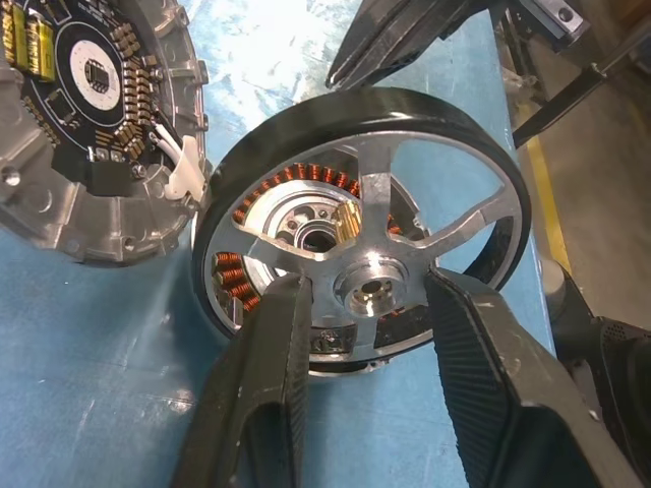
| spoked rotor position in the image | (x=436, y=123) |
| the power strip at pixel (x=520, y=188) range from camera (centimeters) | not in the image |
